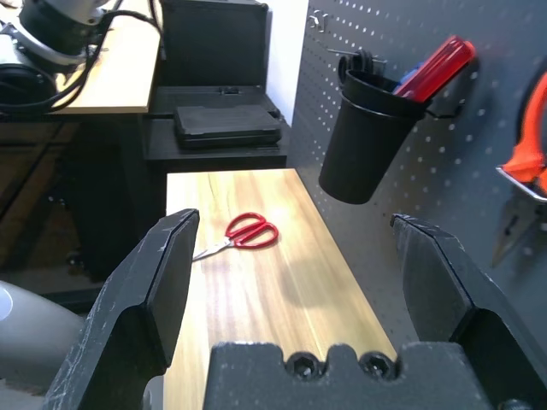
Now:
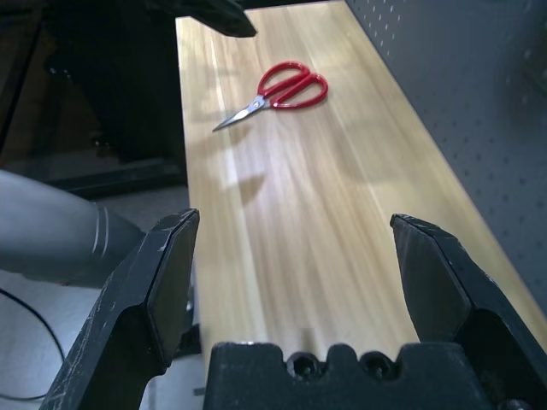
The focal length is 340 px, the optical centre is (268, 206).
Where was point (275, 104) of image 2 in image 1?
[238, 244]
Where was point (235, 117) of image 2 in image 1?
[207, 252]
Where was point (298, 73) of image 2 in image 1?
[257, 221]
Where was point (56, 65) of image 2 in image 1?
[55, 195]
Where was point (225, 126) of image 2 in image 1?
[198, 259]
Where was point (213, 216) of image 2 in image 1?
[182, 330]
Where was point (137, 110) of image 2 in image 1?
[117, 235]
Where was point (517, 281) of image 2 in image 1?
hidden
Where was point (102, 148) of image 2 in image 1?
[77, 266]
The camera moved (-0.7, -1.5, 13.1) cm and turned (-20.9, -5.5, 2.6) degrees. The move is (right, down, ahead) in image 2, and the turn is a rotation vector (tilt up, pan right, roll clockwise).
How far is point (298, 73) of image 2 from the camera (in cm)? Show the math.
Same point in image 1: (257, 221)
Lens distortion: small
Corrected for the turn = (257, 221) rotated by (20.9, 5.5, -2.6) degrees = (288, 93)
Parallax in y = 93 − 73 = 20 px
Pixels from centre = 93 − 206 = -113 px
Depth = (focal length × move down − pixels from centre × move ahead) / parallax = (340 × (-1.5) − (-113) × 13.1) / 20 = (-510 − (-1480.3)) / 20 = 970.3 / 20 = 48.5 cm
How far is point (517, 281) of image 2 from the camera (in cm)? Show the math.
Same point in image 1: hidden, so can't triangulate
Estimated depth ≈ 30.7 cm
